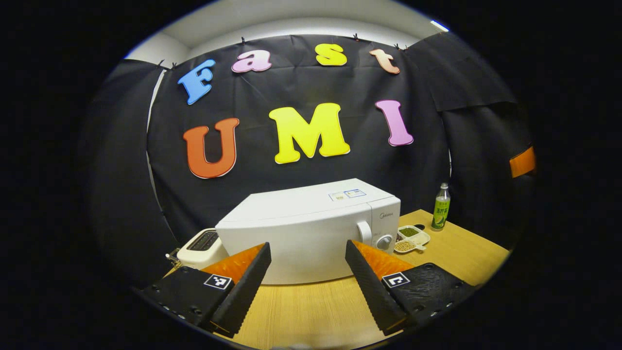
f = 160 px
The boxy white microwave oven seen at <311, 228> and point <295, 145> differ in depth, and the closer of them is the boxy white microwave oven seen at <311, 228>.
Point <423, 183> and the rounded handle seen at <364, 232> differ in depth, and the closer of them is the rounded handle seen at <364, 232>.
Point <209, 211> and point <313, 294> differ in depth, and the closer of them is point <313, 294>.
The pale toaster seen at <201, 248> and point <278, 76> differ in depth, and the closer of them is the pale toaster seen at <201, 248>.
The real-world distance between the boxy white microwave oven seen at <311, 228> and the rounded handle seen at <364, 232> is approximately 9.8 cm.
Along the camera's viewing axis, point <181, 164> is 53.6 cm out.
Along the camera's viewing axis, point <264, 168> is 62.2 cm out.
The distance of the pale toaster seen at <201, 248> from point <313, 294> is about 30.5 cm.
